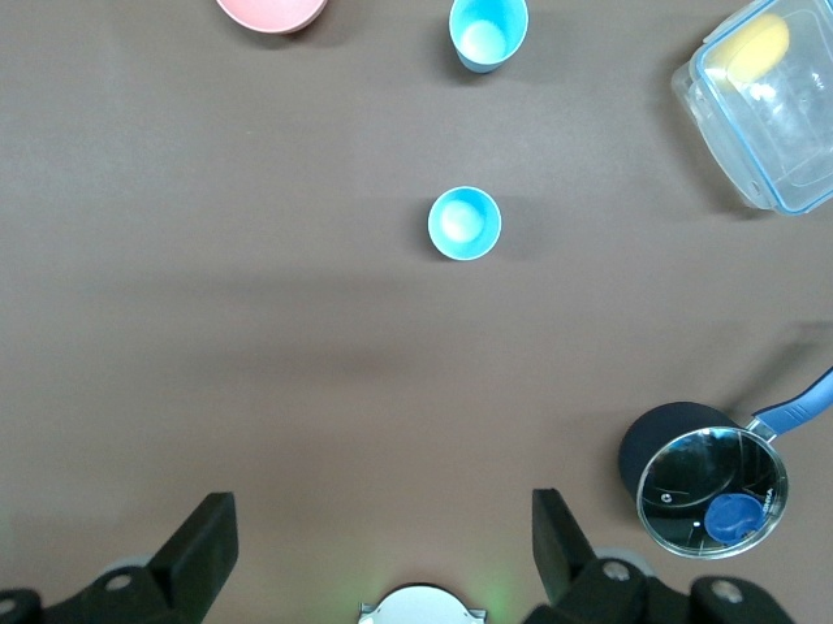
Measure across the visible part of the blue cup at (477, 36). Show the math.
True span ≈ 7.7 cm
Opposite edges: (452, 36), (523, 36)
Span in the image = 523 − 452 = 71 px
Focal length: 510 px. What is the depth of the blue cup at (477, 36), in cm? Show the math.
Distance = focal length × true span / span in the image = 510 × 7.7 / 71 = 55.3 cm
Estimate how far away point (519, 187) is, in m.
0.603
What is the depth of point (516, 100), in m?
0.581
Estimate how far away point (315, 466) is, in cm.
69.7
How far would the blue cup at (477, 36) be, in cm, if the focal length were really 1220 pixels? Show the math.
Distance = focal length × true span / span in the image = 1220 × 7.7 / 71 = 132.3 cm
